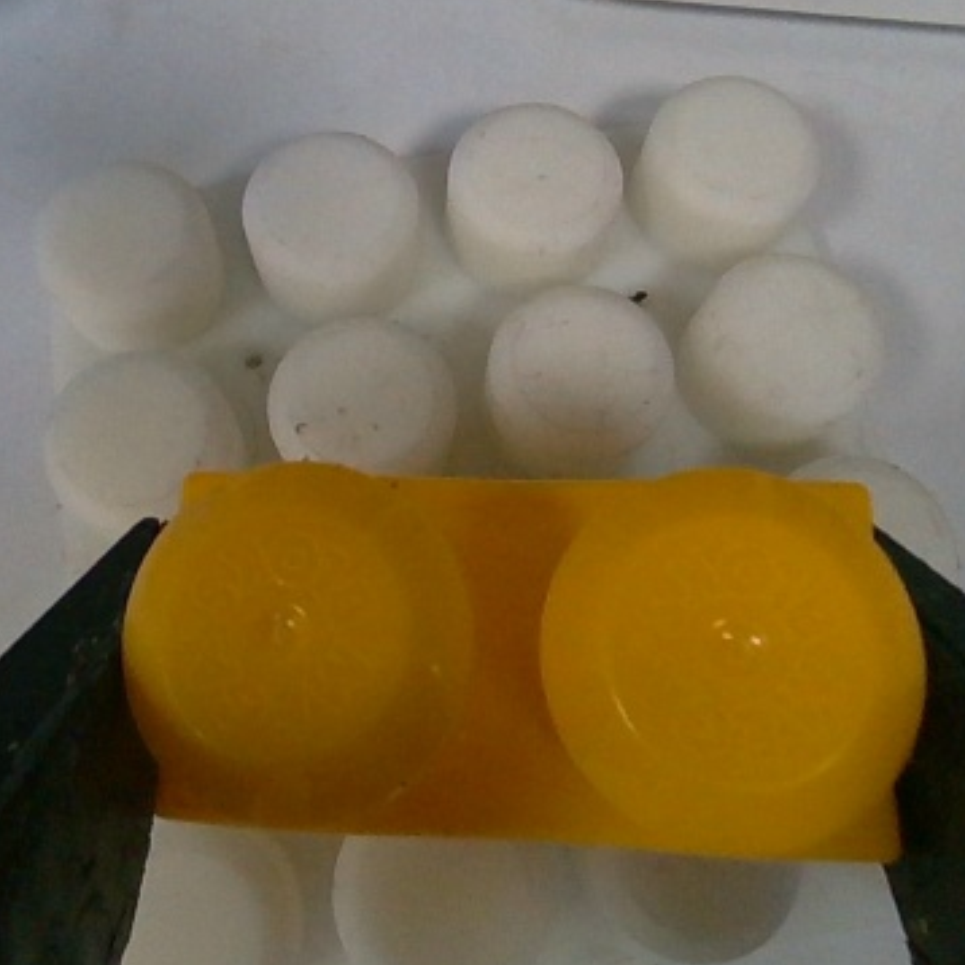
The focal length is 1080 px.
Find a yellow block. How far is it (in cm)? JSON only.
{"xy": [677, 661], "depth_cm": 7.3}
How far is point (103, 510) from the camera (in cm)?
14.4
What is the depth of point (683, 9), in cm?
20.8
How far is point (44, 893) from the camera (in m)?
0.070
